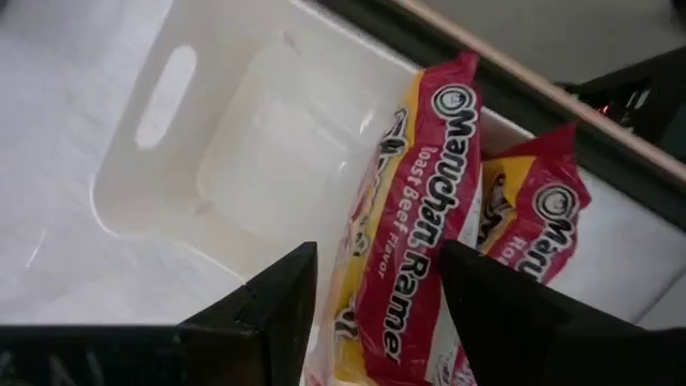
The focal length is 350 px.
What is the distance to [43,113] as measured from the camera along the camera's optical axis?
248 mm

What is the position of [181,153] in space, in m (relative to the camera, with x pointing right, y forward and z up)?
(-0.113, 0.239, 0.029)

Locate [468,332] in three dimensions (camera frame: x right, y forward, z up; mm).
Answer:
(31, 87, -35)

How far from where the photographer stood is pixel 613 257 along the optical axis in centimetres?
21.1

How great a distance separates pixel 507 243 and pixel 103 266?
0.282 meters

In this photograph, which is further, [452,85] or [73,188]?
[73,188]

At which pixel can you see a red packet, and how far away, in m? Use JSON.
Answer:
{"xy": [413, 257], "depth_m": 0.106}

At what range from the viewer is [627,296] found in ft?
0.700

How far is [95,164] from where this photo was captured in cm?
24.9

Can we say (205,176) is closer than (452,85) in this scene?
No

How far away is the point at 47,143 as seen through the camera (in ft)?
0.825

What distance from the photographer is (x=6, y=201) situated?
0.864 ft

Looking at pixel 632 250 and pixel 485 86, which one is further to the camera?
pixel 632 250

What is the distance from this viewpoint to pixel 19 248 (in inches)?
10.57

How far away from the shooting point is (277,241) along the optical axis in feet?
0.785

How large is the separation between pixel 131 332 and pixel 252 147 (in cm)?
20.4

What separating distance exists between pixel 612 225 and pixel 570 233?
133 mm

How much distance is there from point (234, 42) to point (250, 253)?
14.1 cm
